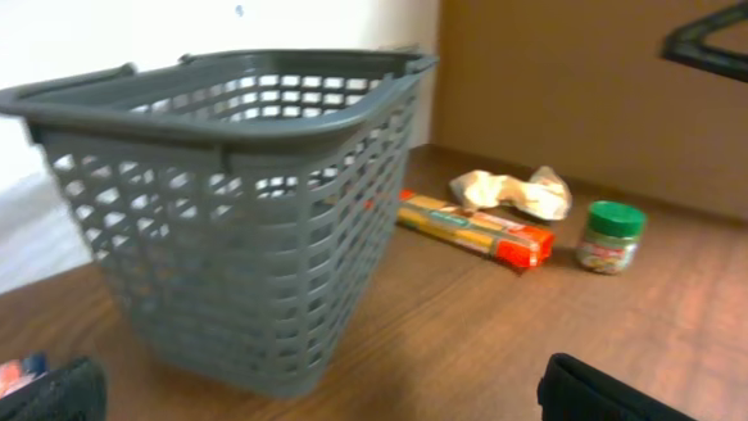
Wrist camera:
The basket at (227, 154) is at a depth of 0.247 metres.
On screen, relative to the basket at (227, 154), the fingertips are lower.
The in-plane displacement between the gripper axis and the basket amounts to 0.065 metres to the left and 0.005 metres up.
